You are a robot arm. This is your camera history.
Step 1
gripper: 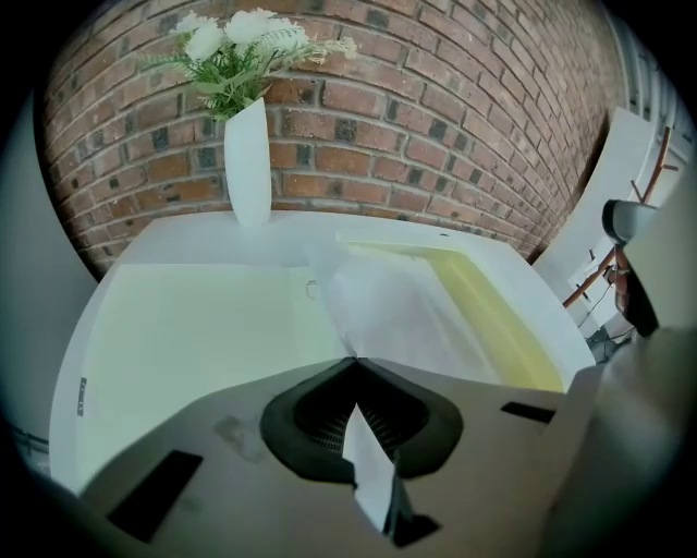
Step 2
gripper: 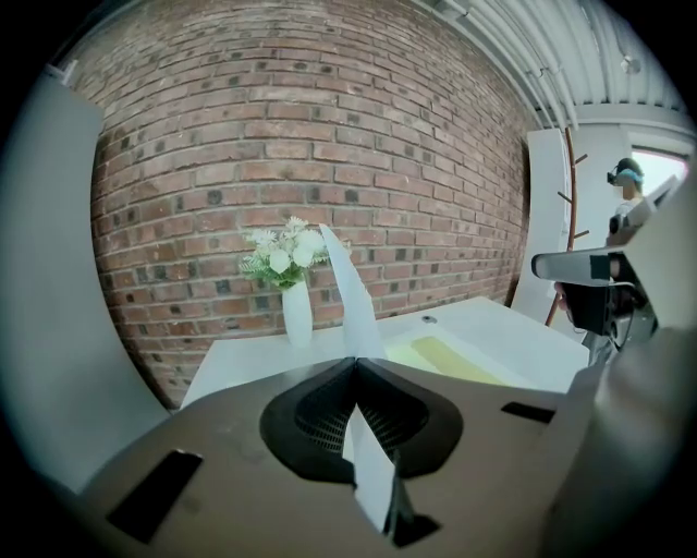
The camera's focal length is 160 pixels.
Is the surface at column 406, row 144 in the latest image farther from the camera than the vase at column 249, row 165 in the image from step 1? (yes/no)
yes

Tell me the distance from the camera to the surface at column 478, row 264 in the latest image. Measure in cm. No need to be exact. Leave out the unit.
72

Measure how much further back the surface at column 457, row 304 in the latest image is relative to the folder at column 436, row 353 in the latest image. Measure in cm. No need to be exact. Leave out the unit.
31

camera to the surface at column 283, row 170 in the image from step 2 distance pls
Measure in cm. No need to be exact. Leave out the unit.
35

